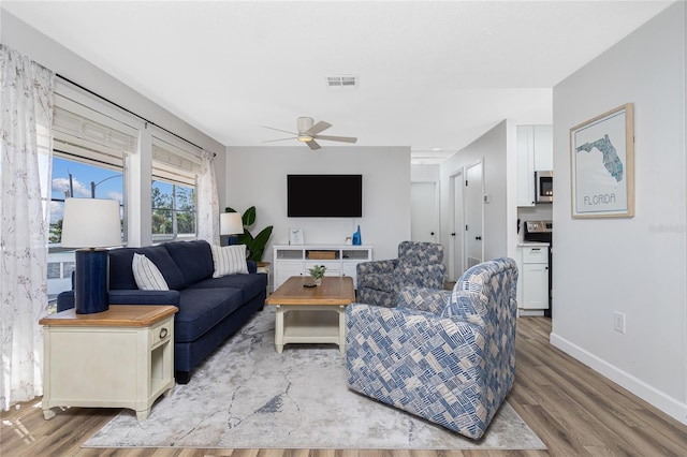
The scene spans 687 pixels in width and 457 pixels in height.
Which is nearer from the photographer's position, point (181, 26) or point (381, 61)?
point (181, 26)

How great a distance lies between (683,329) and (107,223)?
11.3 feet

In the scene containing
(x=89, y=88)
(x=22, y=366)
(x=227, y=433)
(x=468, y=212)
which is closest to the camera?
(x=227, y=433)

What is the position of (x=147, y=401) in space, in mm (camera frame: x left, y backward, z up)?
(1126, -1859, -996)

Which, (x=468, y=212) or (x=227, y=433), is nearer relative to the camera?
(x=227, y=433)

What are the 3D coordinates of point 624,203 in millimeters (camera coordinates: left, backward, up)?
(-1938, -2234, 174)

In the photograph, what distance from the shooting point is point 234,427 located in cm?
178

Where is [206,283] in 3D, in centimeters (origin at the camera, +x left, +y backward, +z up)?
(149, -353, -60)

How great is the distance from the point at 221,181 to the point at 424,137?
3.30 m

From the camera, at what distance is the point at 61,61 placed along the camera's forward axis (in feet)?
7.86

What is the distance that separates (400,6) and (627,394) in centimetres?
288

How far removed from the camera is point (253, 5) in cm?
193

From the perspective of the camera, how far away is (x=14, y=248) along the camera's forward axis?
6.51 feet

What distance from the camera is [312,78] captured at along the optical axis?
287 centimetres

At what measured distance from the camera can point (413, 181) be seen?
7.11 metres

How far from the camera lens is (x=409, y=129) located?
441cm

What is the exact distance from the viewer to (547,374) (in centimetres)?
243

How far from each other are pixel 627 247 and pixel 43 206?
4.04 metres

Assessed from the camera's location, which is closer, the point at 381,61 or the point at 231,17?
the point at 231,17

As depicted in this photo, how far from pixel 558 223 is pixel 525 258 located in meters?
1.12

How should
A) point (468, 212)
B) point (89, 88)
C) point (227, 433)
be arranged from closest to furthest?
point (227, 433) → point (89, 88) → point (468, 212)

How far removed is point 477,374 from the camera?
1.59 m

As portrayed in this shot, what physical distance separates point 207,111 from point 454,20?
2829 mm
